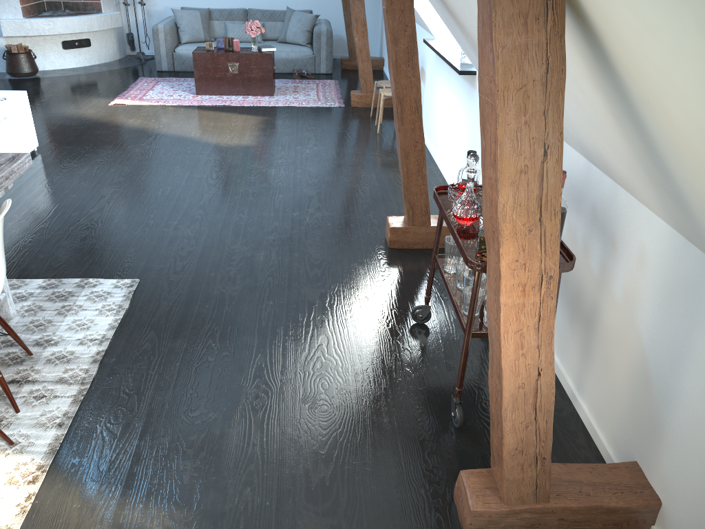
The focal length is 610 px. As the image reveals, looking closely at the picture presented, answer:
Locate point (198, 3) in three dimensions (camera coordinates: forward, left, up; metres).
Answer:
(9.21, 2.32, 3.94)

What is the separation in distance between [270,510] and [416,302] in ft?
4.88

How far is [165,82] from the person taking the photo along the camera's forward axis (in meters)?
7.81

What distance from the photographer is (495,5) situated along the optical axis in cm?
121

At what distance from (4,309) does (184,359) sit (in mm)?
970

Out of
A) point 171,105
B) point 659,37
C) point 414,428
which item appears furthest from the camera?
point 171,105

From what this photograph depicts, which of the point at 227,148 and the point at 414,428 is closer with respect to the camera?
the point at 414,428

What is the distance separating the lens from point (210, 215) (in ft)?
13.8

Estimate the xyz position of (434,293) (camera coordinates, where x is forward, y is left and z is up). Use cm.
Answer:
(336, -45, -16)

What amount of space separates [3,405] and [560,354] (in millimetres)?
2364

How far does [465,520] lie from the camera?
1.95 m

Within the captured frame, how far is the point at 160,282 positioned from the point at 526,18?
2.63 metres

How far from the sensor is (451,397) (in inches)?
102

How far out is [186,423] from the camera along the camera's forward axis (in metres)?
2.41

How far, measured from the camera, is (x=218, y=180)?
4795 mm

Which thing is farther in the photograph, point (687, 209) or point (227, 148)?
point (227, 148)

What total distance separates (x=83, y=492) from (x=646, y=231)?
2.11 metres

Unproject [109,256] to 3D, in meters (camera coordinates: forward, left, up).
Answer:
(3.62, 1.44, 0.05)

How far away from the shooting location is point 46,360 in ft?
8.94

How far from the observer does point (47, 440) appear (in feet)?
7.56

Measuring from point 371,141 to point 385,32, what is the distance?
2500 mm

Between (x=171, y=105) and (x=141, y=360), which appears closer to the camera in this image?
(x=141, y=360)

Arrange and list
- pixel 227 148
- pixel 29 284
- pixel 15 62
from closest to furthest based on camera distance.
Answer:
pixel 29 284, pixel 227 148, pixel 15 62
